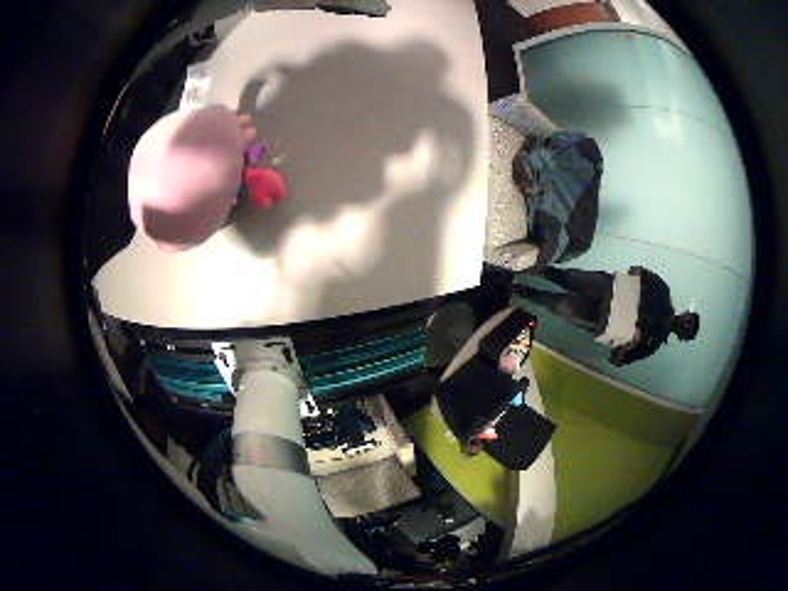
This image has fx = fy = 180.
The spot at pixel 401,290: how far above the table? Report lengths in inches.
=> 0.0 in
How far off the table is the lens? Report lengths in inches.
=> 8.4 in
